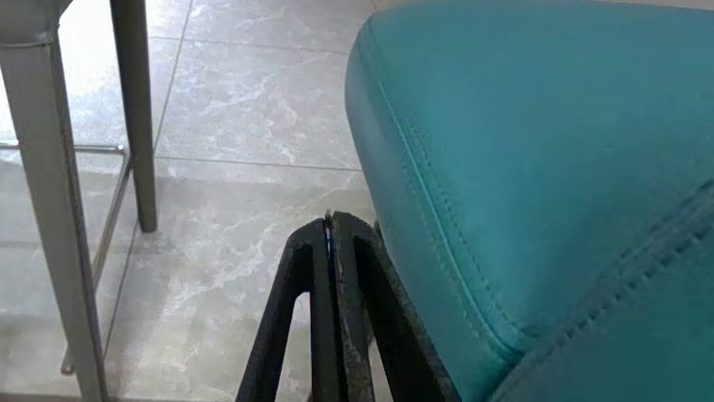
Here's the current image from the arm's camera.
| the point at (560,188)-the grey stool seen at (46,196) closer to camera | the point at (560,188) |
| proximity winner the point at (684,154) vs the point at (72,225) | the point at (684,154) |
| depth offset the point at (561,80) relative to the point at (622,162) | 5.9 centimetres |
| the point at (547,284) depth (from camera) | 19.7 centimetres |
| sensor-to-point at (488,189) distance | 23.8 centimetres |
